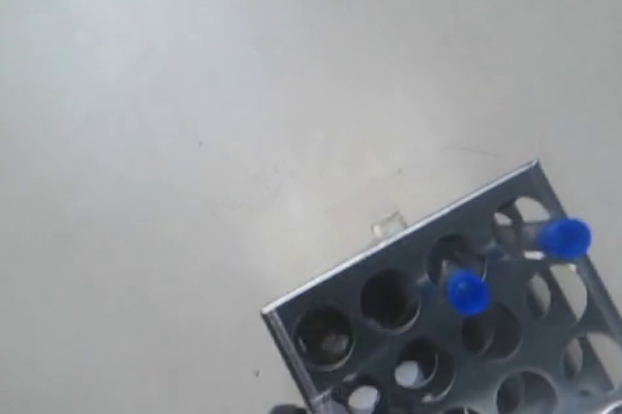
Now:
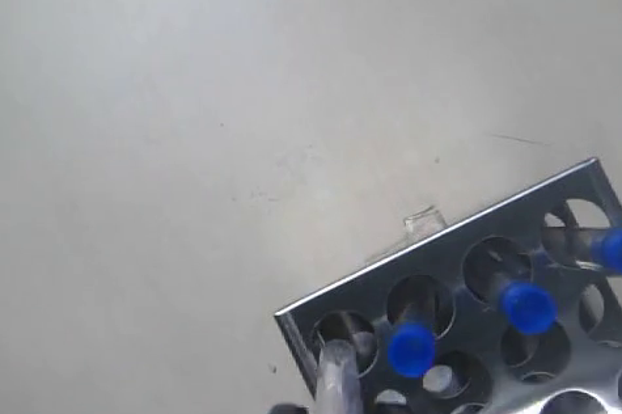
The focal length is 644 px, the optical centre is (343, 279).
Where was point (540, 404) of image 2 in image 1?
[497, 386]
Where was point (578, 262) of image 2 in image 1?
[525, 254]
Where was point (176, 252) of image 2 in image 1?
[160, 262]
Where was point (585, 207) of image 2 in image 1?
[529, 204]
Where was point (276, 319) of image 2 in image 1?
[263, 316]
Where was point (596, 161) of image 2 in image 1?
[537, 163]
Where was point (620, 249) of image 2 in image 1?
[557, 236]
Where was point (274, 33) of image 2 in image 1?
[246, 58]
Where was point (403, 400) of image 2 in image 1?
[377, 384]
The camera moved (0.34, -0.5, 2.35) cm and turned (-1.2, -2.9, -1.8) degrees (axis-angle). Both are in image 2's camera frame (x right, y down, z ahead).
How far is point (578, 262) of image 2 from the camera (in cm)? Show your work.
In image 1: (525, 254)
Lens distortion: small
Without the rotation = (525, 254) rotated by (1.2, 2.9, 1.8) degrees = (562, 246)
Parallax in x = 562 − 578 = -16 px
Pixels from centre = 562 − 343 = 219 px
Depth = (focal length × move right − pixels from centre × move ahead) ÷ parallax = (644 × 0.34 − 219 × 2.35) ÷ (-16) = (218.96 − 514.65) ÷ (-16) = -295.69 ÷ (-16) = 18.5 cm
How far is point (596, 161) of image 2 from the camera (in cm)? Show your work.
In image 1: (537, 163)
Lens distortion: small
Without the rotation = (537, 163) rotated by (1.2, 2.9, 1.8) degrees = (578, 154)
Parallax in x = 578 − 596 = -18 px
Pixels from centre = 578 − 343 = 235 px
Depth = (focal length × move right − pixels from centre × move ahead) ÷ parallax = (644 × 0.34 − 235 × 2.35) ÷ (-18) = (218.96 − 552.25) ÷ (-18) = -333.29 ÷ (-18) = 18.5 cm
